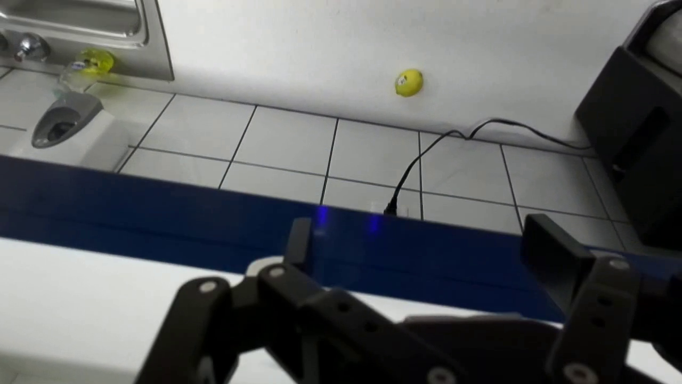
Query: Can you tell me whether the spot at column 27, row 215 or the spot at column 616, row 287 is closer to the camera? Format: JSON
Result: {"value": "spot at column 616, row 287"}
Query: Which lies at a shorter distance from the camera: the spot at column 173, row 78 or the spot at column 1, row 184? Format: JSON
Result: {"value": "spot at column 1, row 184"}
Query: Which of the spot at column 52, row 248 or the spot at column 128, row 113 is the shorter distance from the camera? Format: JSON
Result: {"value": "spot at column 52, row 248"}
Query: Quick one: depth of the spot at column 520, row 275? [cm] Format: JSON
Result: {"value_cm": 30.5}
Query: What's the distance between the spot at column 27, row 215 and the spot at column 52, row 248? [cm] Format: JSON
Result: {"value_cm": 3.8}
